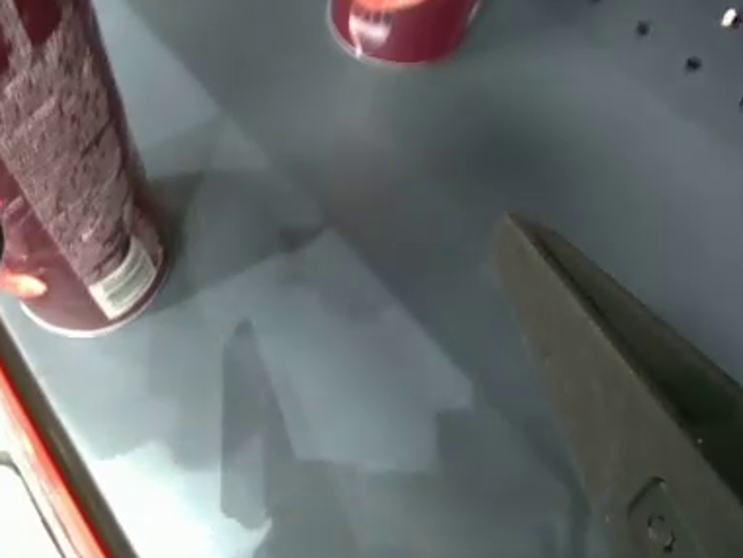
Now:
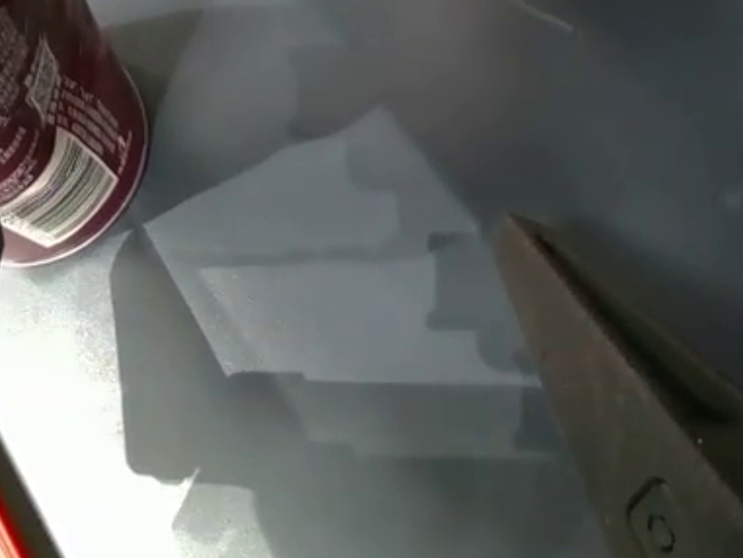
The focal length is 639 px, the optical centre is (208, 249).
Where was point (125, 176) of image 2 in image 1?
[158, 277]
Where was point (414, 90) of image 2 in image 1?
[343, 224]
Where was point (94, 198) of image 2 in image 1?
[142, 285]
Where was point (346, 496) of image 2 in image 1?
[306, 483]
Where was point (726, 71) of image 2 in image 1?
[527, 218]
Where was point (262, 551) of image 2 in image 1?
[251, 522]
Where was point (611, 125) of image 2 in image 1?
[463, 248]
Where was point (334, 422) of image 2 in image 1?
[297, 434]
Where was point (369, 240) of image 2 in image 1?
[318, 317]
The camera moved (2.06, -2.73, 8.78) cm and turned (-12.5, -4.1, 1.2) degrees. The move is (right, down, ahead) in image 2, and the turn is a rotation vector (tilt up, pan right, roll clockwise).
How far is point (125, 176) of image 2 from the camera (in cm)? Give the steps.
In image 1: (158, 277)
Lens distortion: small
With the camera's turn undone = (158, 277) rotated by (12.5, 4.1, -1.2) degrees = (203, 137)
Shift in x = 203 − 125 = 78 px
Pixels from centre = 203 − 208 = -5 px
Depth = (focal length × move right − pixels from centre × move ahead) / shift = (639 × 2.06 − (-5) × 8.78) / 78 = (1316.34 − (-43.9)) / 78 = 1360.24 / 78 = 17.4 cm
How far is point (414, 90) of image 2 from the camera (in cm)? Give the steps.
In image 1: (343, 224)
Lens distortion: small
With the camera's turn undone = (343, 224) rotated by (12.5, 4.1, -1.2) degrees = (395, 75)
Shift in x = 395 − 414 = -19 px
Pixels from centre = 395 − 208 = 187 px
Depth = (focal length × move right − pixels from centre × move ahead) / shift = (639 × 2.06 − 187 × 8.78) / (-19) = (1316.34 − 1641.86) / (-19) = -325.52 / (-19) = 17.1 cm
